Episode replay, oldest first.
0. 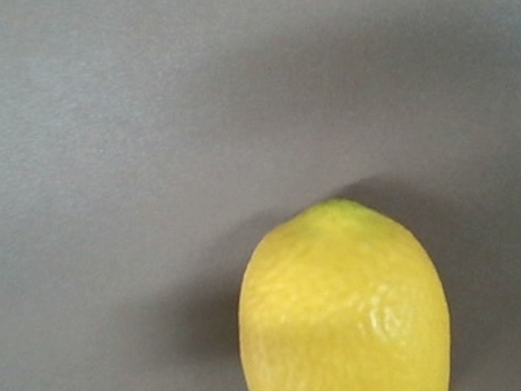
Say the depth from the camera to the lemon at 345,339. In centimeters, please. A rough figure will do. Roughly 16 cm
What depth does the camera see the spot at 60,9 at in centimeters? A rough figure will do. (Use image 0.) Roughly 20 cm
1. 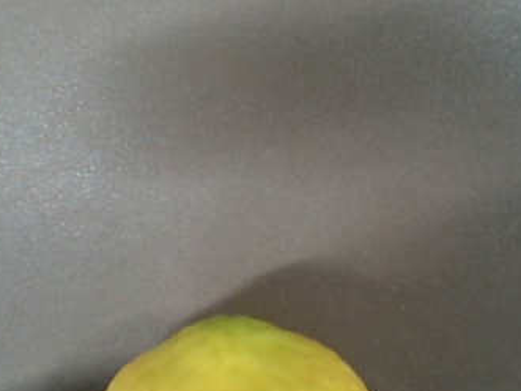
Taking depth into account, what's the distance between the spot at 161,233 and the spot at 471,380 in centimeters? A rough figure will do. Roughly 8 cm
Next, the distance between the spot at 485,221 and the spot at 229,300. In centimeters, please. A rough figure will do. Roughly 6 cm
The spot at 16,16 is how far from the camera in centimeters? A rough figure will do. Roughly 13 cm
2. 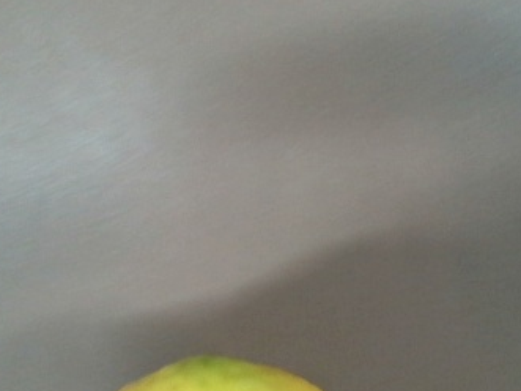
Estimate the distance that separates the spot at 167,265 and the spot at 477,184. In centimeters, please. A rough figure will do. Roughly 10 cm
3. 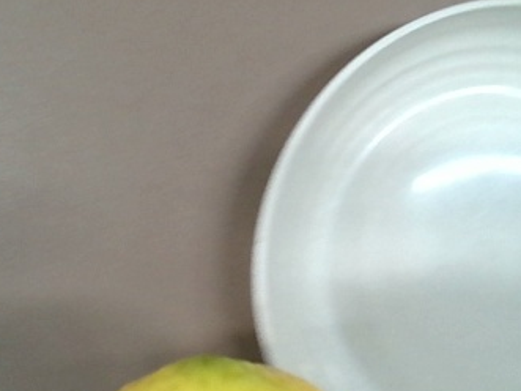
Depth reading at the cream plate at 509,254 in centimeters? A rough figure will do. Roughly 24 cm
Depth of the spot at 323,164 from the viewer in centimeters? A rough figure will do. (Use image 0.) Roughly 21 cm
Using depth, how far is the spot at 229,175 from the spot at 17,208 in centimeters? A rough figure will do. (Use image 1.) Roughly 5 cm
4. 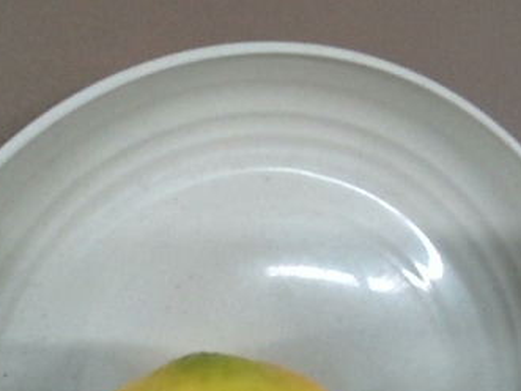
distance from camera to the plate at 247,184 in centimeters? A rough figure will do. Roughly 17 cm
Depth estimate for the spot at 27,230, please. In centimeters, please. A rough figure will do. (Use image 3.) Roughly 23 cm
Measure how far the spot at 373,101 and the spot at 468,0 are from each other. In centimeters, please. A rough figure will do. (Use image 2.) Roughly 4 cm
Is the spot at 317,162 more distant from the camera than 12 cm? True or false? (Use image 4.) True
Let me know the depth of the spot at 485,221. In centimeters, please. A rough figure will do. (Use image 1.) Roughly 14 cm
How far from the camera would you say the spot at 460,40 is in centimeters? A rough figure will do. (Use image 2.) Roughly 19 cm
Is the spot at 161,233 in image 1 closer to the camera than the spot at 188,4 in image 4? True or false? True
